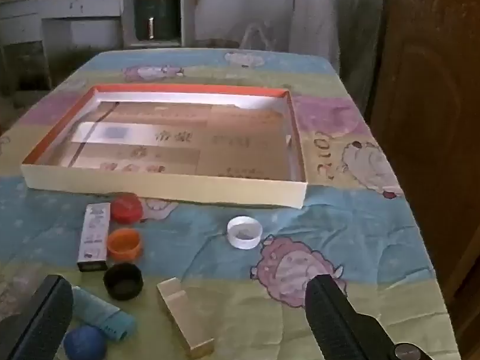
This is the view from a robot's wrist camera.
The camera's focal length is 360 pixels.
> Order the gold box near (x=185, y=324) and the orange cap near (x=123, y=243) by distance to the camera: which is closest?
gold box
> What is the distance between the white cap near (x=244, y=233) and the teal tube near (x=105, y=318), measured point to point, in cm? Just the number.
13.9
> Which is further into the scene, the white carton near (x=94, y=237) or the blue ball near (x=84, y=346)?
white carton
